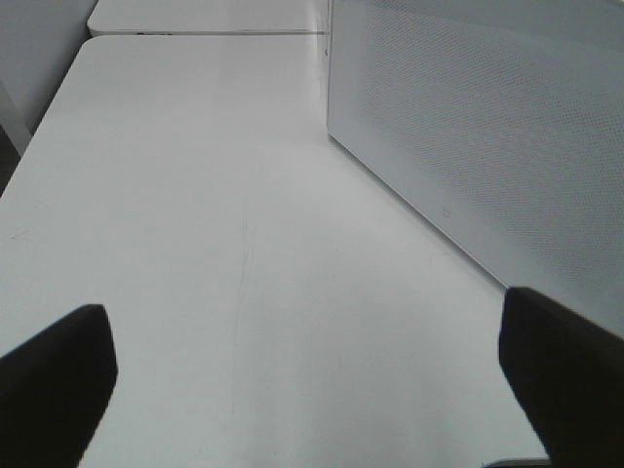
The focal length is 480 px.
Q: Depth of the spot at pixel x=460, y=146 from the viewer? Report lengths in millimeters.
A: 385
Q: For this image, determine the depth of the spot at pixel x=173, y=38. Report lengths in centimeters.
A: 70.3
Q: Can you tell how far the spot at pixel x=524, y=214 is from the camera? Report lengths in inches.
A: 14.2
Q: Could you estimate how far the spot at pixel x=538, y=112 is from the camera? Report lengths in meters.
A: 0.313
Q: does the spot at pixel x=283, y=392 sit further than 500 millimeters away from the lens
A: nope
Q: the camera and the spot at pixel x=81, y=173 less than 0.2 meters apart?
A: nope
